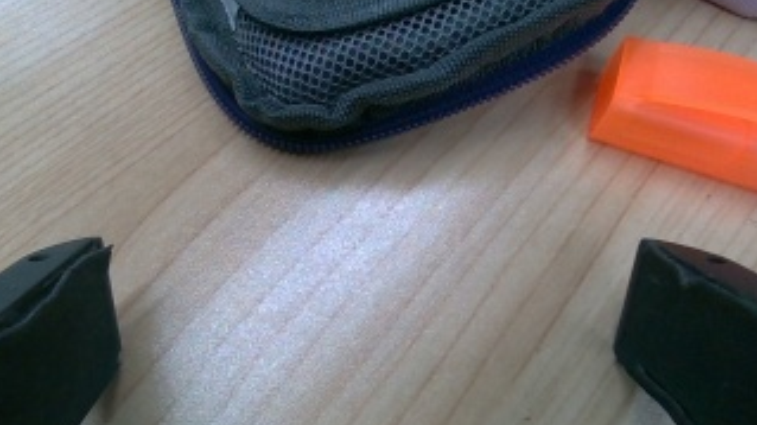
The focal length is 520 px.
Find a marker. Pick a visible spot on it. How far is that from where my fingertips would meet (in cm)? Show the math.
Where the fingertips would meet: pixel (357, 243), depth: about 10.8 cm
Marker: pixel (717, 117), depth: about 10.1 cm
Forward = object depth - fingertip depth = 10.1 - 10.8 = -0.7 cm
Right of the fingertips: about 7.1 cm
Down from the fingertips: about -2.5 cm
Total distance = sqrt(forward^2 + right^2 + down^2) = sqrt((-0.7)^2 + 7.1^2 + (-2.5)^2) = 7.6 cm
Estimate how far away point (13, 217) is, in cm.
10.7
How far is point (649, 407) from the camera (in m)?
0.09
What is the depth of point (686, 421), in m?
0.07
